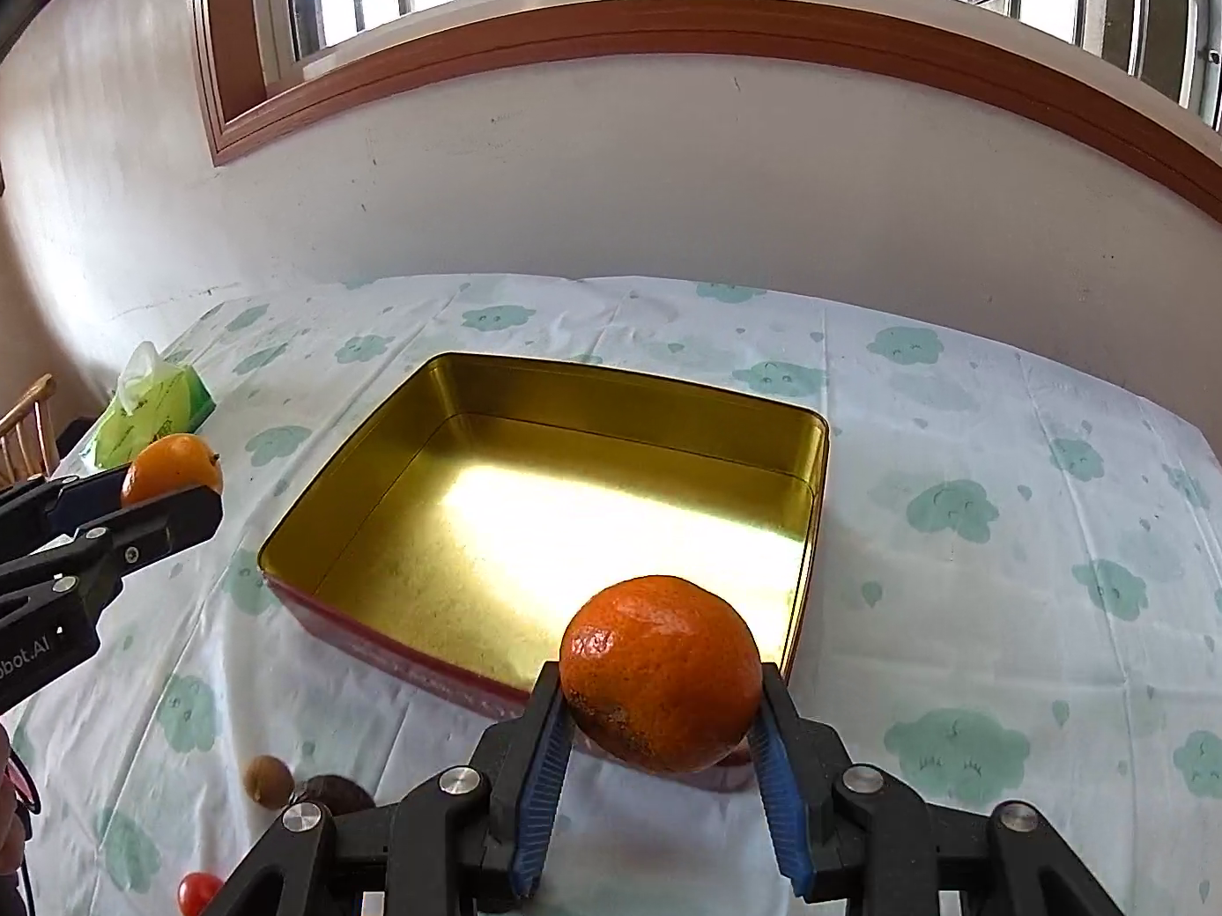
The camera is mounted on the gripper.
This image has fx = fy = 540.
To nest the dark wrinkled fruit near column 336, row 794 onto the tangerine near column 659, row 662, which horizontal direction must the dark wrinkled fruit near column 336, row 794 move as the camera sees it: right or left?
Right.
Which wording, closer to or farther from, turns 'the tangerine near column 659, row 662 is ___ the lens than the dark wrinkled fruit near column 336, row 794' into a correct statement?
Closer to.
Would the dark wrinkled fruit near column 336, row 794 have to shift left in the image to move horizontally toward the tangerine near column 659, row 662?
No.
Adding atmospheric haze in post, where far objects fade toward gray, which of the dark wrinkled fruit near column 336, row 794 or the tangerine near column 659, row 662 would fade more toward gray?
The dark wrinkled fruit.
